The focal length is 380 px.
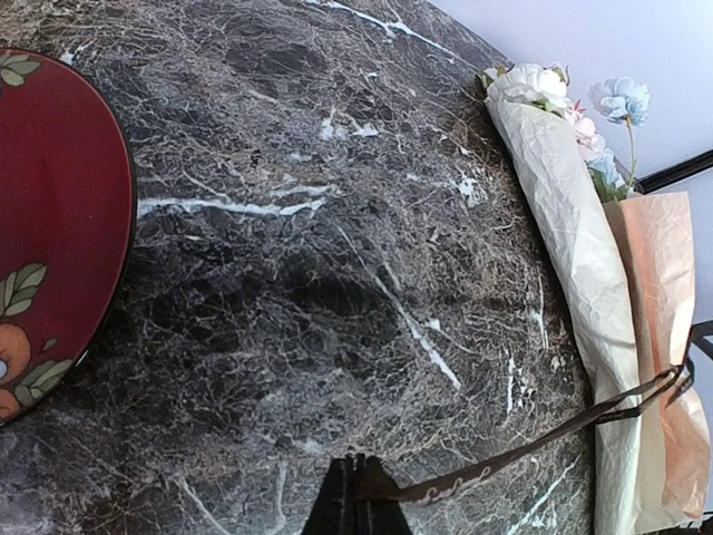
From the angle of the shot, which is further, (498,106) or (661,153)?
(661,153)

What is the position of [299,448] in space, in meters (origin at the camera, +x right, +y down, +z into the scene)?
(-0.021, 0.079, 0.154)

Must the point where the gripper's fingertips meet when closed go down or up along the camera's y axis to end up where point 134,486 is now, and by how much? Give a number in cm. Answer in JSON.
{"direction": "down", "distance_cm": 2.9}

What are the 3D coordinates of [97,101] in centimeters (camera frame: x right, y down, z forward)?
(-10.3, -6.9, 12.4)

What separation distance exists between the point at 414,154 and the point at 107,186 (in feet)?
0.619

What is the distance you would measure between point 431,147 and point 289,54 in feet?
0.384

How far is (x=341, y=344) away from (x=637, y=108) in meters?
0.365

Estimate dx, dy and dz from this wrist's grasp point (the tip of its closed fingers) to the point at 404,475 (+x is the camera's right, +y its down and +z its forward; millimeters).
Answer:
(28, 53, 85)

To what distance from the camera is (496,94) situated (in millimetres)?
279

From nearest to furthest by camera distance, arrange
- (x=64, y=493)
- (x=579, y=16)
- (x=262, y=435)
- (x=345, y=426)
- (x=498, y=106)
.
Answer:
(x=64, y=493), (x=262, y=435), (x=345, y=426), (x=498, y=106), (x=579, y=16)

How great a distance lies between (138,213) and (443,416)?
0.187 meters

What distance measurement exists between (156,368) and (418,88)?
26.1 centimetres

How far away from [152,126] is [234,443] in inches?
5.75

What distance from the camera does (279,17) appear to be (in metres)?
0.217

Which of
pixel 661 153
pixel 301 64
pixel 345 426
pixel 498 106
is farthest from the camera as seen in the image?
pixel 661 153

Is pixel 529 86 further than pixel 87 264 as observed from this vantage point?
Yes

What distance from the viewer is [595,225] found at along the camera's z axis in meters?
0.273

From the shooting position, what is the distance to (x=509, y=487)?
21.6 centimetres

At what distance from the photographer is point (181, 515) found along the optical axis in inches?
4.71

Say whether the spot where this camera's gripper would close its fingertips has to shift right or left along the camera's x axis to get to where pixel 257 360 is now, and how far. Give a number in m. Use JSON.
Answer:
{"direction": "left", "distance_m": 0.040}

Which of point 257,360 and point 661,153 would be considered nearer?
point 257,360

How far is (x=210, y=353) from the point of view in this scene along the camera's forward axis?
14.6 cm

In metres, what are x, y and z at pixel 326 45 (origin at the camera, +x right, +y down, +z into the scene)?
(-0.014, -0.154, 0.232)

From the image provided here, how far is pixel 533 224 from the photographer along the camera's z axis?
309 mm

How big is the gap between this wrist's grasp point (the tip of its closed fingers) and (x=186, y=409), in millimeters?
78

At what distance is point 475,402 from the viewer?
21.6 cm

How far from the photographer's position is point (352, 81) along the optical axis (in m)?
0.234
